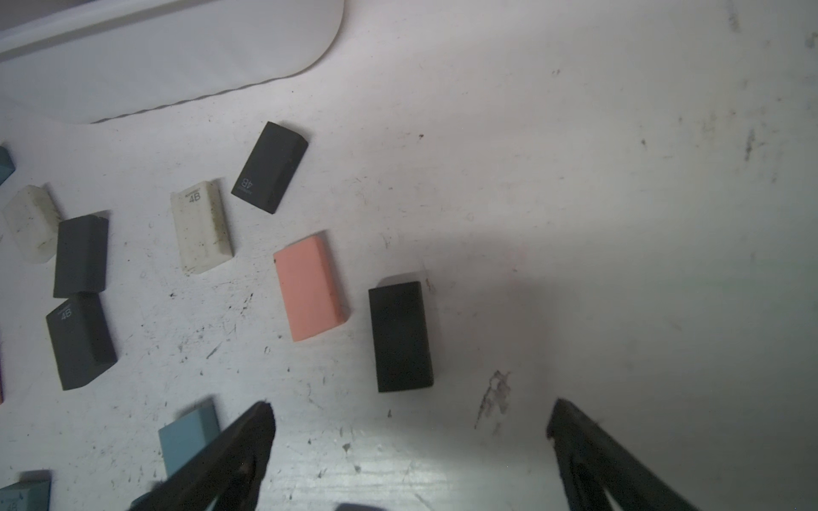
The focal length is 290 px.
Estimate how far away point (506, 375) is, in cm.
13.0
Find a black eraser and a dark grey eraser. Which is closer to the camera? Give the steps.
Black eraser: at (396, 302), depth ≈ 13.6 cm
Dark grey eraser: at (83, 231), depth ≈ 17.4 cm
Compare the depths: 13.6 < 17.4
Closer: black eraser
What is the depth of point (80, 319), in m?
0.163
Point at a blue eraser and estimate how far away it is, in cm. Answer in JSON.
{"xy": [188, 433], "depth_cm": 14.1}
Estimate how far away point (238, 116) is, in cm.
18.2
